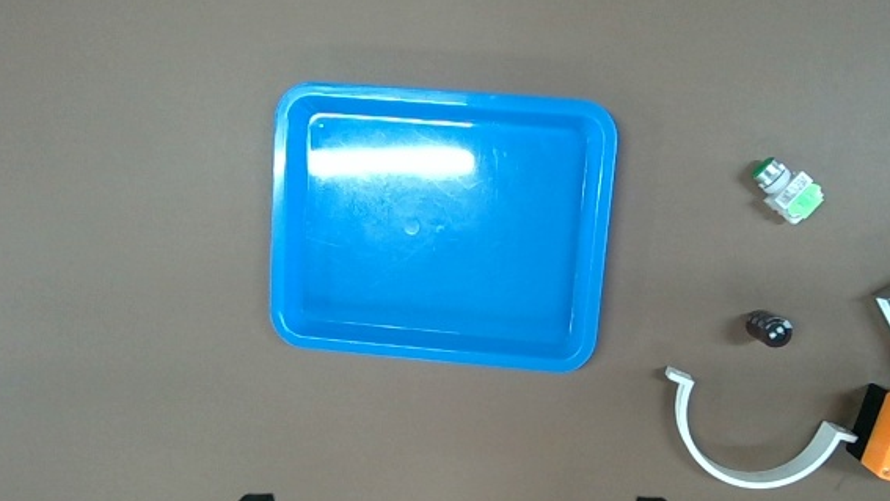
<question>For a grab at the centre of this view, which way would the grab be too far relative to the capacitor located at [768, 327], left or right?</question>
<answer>left</answer>
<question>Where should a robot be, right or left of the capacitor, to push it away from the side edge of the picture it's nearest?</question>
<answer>right</answer>
